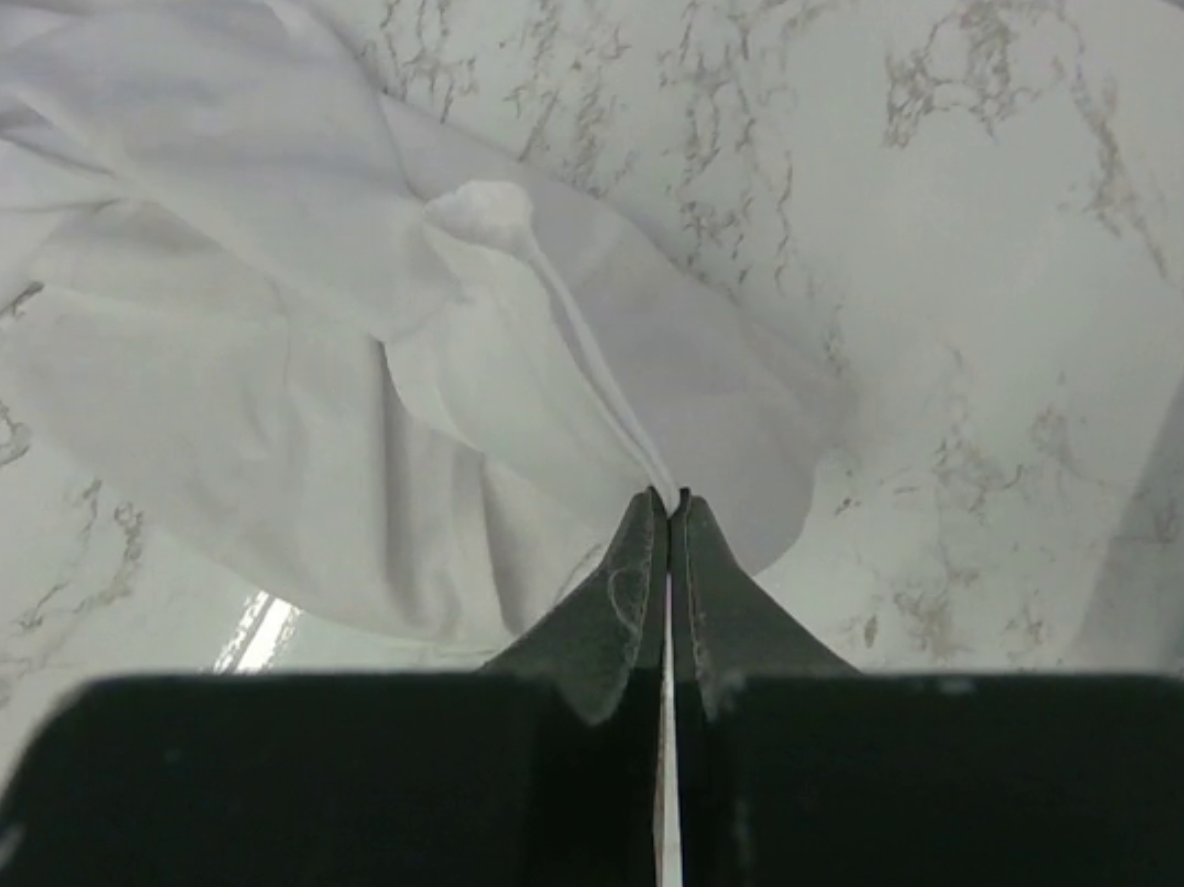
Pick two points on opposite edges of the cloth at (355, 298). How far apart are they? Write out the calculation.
Physical size ≈ 21.3 cm
Edge pixels: (196, 544), (462, 134)
Apparent size = √((462 − 196)² + (544 − 134)²) = 489 px
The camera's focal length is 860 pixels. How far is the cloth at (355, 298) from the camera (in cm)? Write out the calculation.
Distance = focal length × physical size ÷ apparent size = 860 × 21.3 ÷ 489 = 37.5 cm
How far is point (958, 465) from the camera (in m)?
0.387
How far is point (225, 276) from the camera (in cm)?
38.0
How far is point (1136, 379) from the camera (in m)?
0.397
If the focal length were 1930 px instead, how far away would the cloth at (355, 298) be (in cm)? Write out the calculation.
Distance = focal length × physical size ÷ apparent size = 1930 × 21.3 ÷ 489 = 84.1 cm
